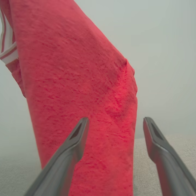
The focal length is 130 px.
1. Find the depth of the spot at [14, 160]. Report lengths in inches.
It's about 17.7 in away.
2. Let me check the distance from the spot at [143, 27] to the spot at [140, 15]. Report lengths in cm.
I'd say 4.3 cm.
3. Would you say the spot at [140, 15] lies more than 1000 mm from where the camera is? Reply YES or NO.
NO
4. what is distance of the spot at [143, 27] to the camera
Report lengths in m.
It's 0.523 m away.
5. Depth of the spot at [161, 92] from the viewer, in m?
0.561 m from the camera.
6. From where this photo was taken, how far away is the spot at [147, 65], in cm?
Maybe 54.4 cm.
